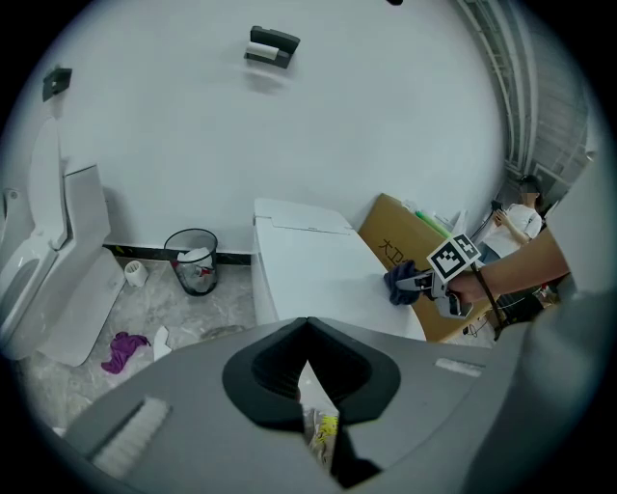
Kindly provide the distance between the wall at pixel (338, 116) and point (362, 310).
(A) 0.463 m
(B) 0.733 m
B

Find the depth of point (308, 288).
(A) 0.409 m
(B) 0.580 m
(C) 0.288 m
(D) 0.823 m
C

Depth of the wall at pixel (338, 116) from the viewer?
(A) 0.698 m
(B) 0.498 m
B

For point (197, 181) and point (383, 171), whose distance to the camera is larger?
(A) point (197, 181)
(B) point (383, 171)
B

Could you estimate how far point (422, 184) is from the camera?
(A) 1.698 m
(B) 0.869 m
B

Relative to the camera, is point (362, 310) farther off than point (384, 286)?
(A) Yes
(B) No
B

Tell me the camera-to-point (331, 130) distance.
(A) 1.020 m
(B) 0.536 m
B

